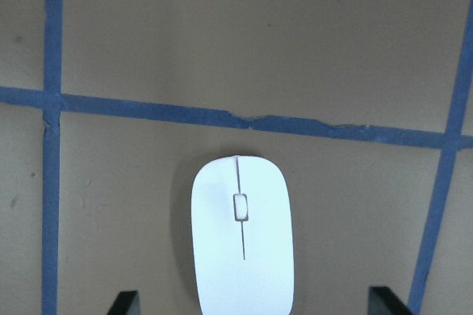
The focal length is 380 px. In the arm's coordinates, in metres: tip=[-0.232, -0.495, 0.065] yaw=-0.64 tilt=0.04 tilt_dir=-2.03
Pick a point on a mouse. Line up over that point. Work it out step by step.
Mouse: at (240, 202)
Going straight down, the gripper lands at: (244, 250)
Error right in the image ≈ 0.000 m
Error up in the image ≈ 0.027 m
Image right, in the arm's axes = (cos(yaw), sin(yaw)) = (cos(-0.64), sin(-0.64)) = (0.802, -0.597)
Image up, in the arm's axes = (-sin(yaw), cos(yaw)) = (0.597, 0.802)
Move = error right * image right + error up * image up = 0.000 * (0.802, -0.597) + 0.027 * (0.597, 0.802) = (0.016, 0.022) m
Target = tip + move = (-0.232, -0.495) + (0.016, 0.022) = (-0.216, -0.473) m
Distance to move = sqrt(0.016^2 + 0.022^2) = 0.027 m
Lined up already (within 0.02 m)? 0.027 >= 0.02, so no
